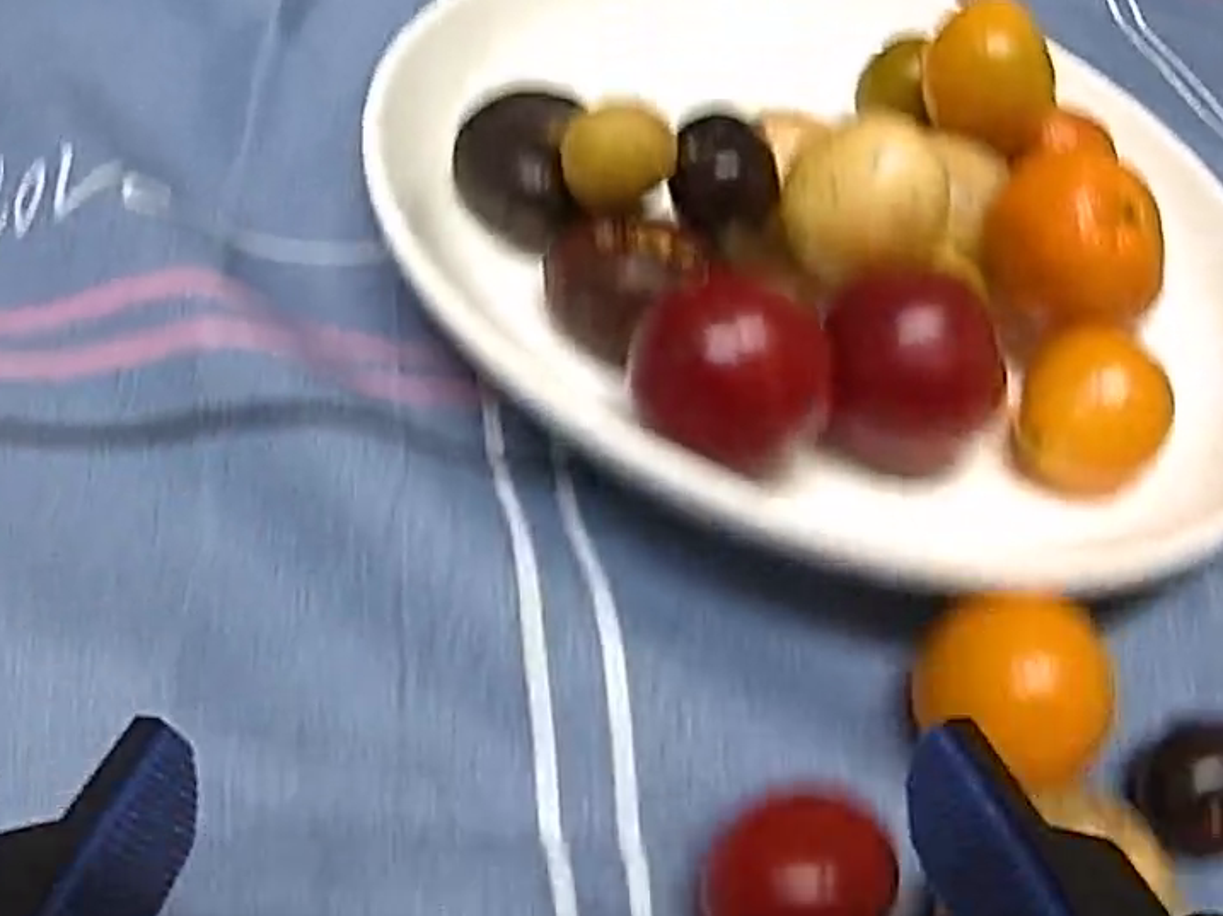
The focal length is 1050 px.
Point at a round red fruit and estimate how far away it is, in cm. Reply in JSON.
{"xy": [732, 359], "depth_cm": 18.4}
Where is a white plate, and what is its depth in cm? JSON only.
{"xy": [695, 28], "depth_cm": 31.9}
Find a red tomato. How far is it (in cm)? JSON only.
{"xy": [799, 882], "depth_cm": 14.2}
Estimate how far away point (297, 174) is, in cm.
27.1
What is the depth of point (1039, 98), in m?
0.246
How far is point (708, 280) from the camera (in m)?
0.192
